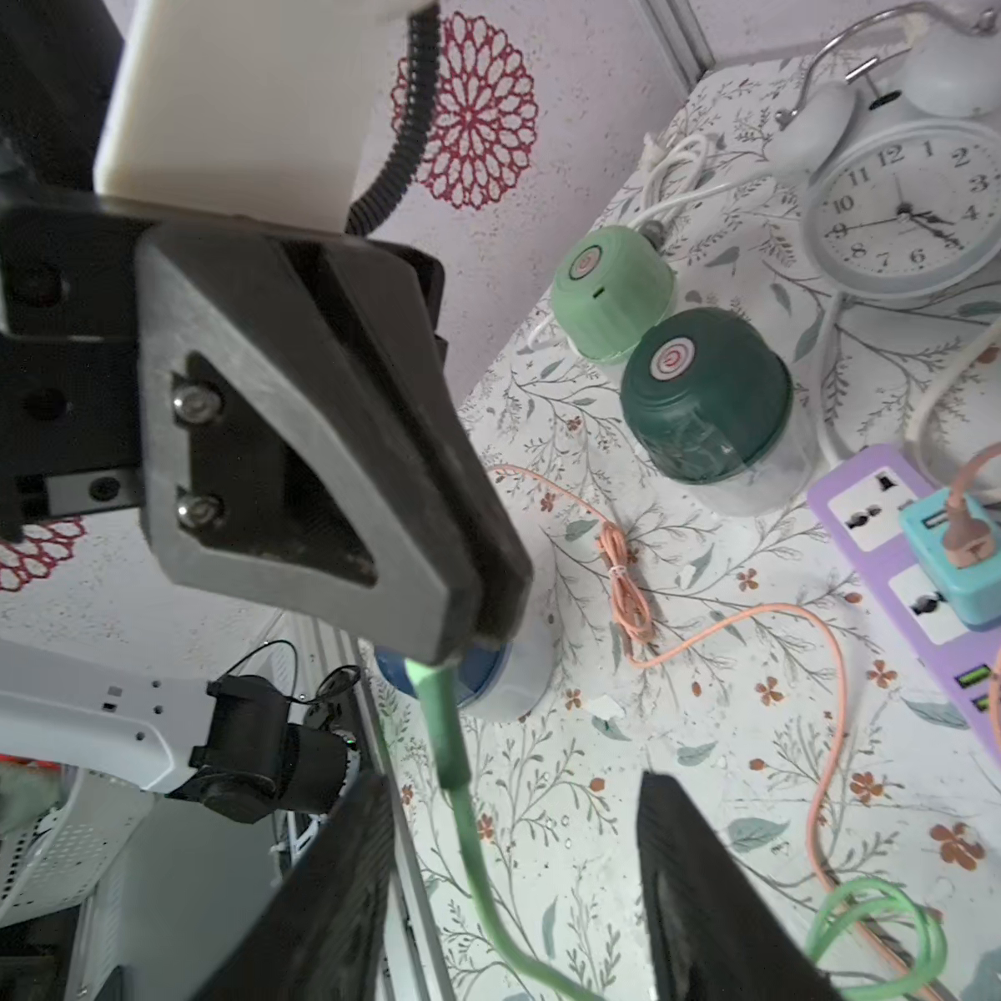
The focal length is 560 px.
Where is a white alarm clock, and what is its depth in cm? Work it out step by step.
Pixel: (923, 172)
Opposite edges: (867, 62), (983, 266)
Span in the image = √((983 − 867)² + (266 − 62)²) = 235 px
Physical span ≈ 11.9 cm
Depth = focal length × physical span ÷ span in the image = 560 × 11.9 ÷ 235 = 28.4 cm
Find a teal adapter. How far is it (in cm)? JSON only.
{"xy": [984, 589], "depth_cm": 20.5}
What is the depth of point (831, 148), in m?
0.29
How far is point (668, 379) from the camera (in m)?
0.30
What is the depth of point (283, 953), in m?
0.06
